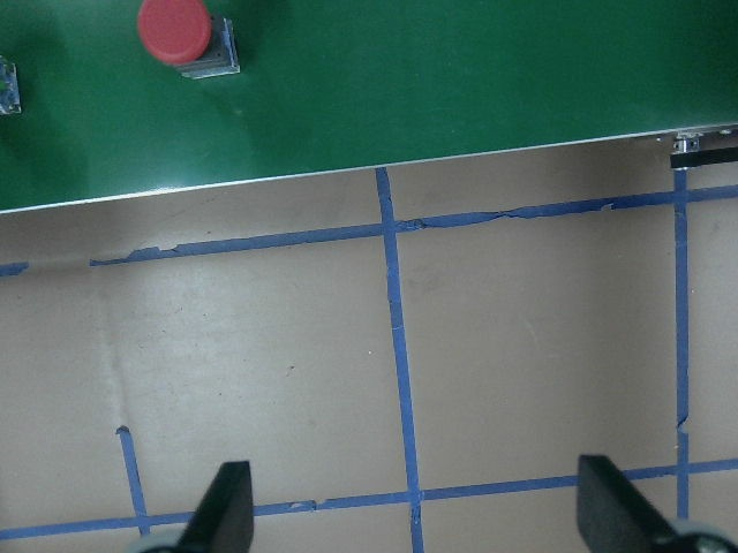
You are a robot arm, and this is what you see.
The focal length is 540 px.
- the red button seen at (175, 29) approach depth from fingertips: 152 mm
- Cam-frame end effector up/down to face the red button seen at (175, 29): Up
